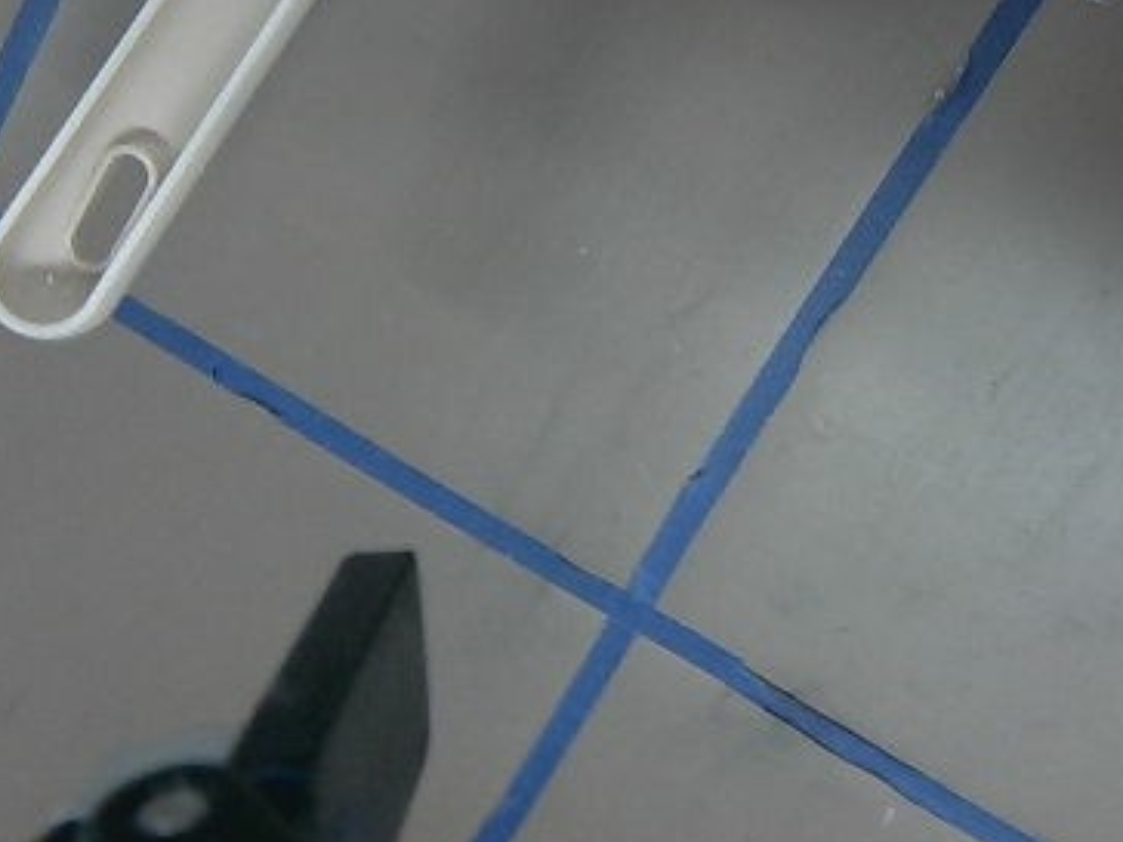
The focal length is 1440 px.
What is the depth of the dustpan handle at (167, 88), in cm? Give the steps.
Physical size ≈ 3.0 cm
Endpoints: (112, 53), (227, 125)
Size in pixels = sqrt((227 - 112)^2 + (125 - 53)^2) = 136 px
Depth = focal length * physical size / size in pixels = 1440 * 3.0 / 136 = 31.8 cm
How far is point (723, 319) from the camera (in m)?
0.415
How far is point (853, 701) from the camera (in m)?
0.438
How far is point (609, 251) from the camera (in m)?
0.414
